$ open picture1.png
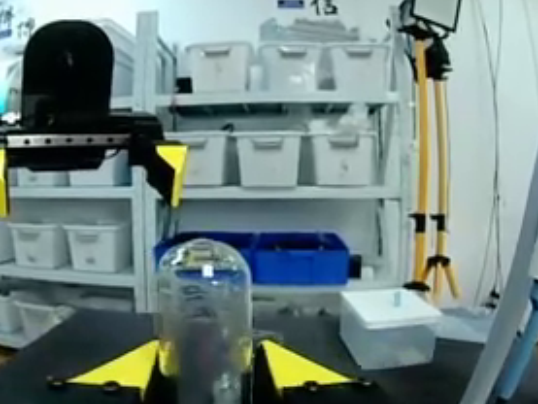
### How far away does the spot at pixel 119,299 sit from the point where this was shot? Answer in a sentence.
I'd say 2.02m.

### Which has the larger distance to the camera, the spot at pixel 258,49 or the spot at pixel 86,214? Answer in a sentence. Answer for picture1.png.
The spot at pixel 86,214 is further away.

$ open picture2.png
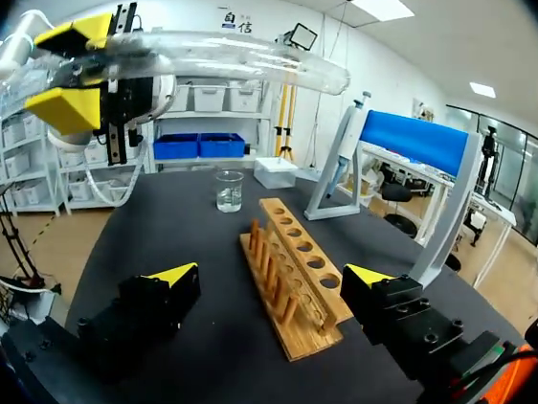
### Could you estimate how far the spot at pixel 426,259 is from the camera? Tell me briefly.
Roughly 0.21m from the viewpoint.

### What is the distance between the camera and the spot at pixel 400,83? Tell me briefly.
Looks like 2.74m.

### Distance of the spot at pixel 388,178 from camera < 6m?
Yes

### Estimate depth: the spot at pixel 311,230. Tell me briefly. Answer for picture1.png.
Estimated at 2.32m.

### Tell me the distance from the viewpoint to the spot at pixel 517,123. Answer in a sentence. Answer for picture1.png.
The spot at pixel 517,123 sits about 2.30m away.

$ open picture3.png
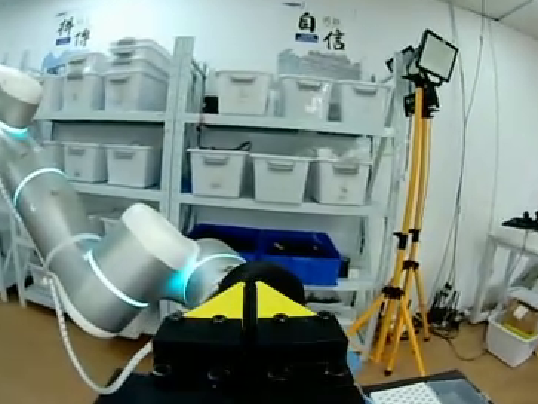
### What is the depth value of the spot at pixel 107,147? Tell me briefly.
1.57m from the camera.

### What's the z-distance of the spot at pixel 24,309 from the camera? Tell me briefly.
Roughly 1.63m.

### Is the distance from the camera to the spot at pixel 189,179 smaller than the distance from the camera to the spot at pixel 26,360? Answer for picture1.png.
No

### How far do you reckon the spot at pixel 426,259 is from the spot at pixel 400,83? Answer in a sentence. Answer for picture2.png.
It comes to 4.13m.

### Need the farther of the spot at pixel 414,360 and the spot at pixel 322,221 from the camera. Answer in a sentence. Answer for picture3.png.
That's the spot at pixel 322,221.

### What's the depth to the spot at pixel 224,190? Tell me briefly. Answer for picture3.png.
About 1.55m from the camera.

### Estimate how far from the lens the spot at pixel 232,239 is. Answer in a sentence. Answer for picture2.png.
The camera is 0.38m from the spot at pixel 232,239.

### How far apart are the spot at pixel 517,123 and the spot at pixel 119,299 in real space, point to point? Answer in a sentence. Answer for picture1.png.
It's about 2.65m.

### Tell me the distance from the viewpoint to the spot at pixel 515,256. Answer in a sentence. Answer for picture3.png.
It's about 1.89m away.

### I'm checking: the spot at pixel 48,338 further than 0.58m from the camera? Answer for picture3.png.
Yes

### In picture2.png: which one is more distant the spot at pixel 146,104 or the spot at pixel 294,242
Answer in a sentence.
That would be the spot at pixel 294,242.

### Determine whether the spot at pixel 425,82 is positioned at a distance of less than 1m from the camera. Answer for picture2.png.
No

